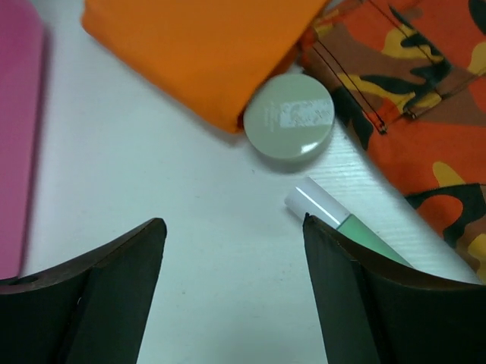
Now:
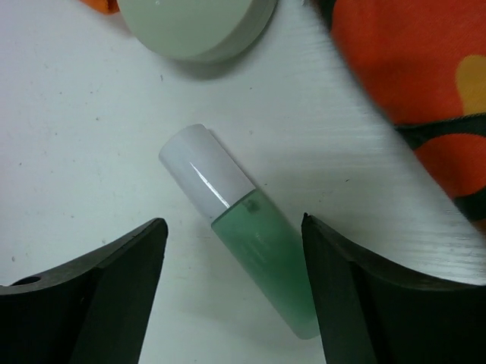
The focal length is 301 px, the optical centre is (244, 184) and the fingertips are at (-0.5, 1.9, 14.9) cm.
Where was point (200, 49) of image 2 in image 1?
[294, 154]
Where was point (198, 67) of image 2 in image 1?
[279, 167]
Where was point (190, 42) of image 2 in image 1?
[290, 151]
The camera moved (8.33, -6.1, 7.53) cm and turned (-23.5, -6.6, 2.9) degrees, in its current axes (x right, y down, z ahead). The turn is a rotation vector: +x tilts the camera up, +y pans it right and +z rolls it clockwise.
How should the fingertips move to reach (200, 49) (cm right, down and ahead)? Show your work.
Match in image 1: (294, 154)
Lens distortion: small
Corrected for the turn = (294, 154) rotated by (23.5, 6.6, -2.9) degrees = (336, 9)
Shift in x = 336 - 200 = 136 px
Pixels from centre = 336 - 244 = 92 px
Depth = (focal length * move right - pixels from centre * move ahead) / shift = (301 * 8.33 - 92 * 7.53) / 136 = (2507.33 - 692.76) / 136 = 1814.57 / 136 = 13.3 cm
Right of the camera = (x - centre x) * depth / focal length = (200 - 244) * 13.3 / 301 = -1.9 cm
Down from the camera = (y - centre y) * depth / focal length = (49 - 184) * 13.3 / 301 = -6.0 cm
Offset = (right, down, depth) - fingertips = (-1.9, -6.0, 13.3) - (-0.5, 1.9, 14.9) = (-1.4, -7.9, -1.6) cm
If I closed now, would that point be between the fingertips? no
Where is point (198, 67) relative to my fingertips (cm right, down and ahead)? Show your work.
Match in image 1: (279, 167)
Lens distortion: small
Corrected for the turn = (279, 167) rotated by (23.5, 6.6, -2.9) degrees = (317, 27)
Shift in x = 317 - 198 = 119 px
Pixels from centre = 317 - 244 = 73 px
Depth = (focal length * move right - pixels from centre * move ahead) / shift = (301 * 8.33 - 73 * 7.53) / 119 = (2507.33 - 549.69) / 119 = 1957.64 / 119 = 16.5 cm
Right of the camera = (x - centre x) * depth / focal length = (198 - 244) * 16.5 / 301 = -2.5 cm
Down from the camera = (y - centre y) * depth / focal length = (67 - 184) * 16.5 / 301 = -6.4 cm
Offset = (right, down, depth) - fingertips = (-2.5, -6.4, 16.5) - (-0.5, 1.9, 14.9) = (-2.0, -8.3, 1.6) cm
If I closed now, would that point be between the fingertips? no
